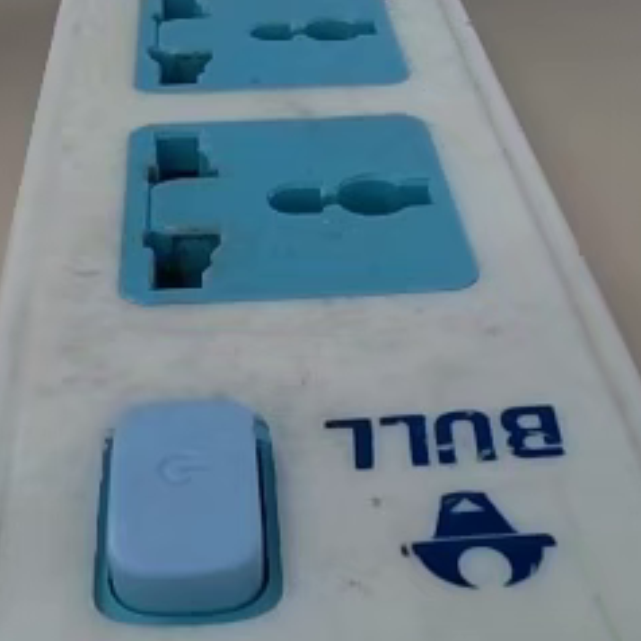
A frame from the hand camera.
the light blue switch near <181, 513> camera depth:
7.1 cm
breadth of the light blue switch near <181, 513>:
1.2 cm
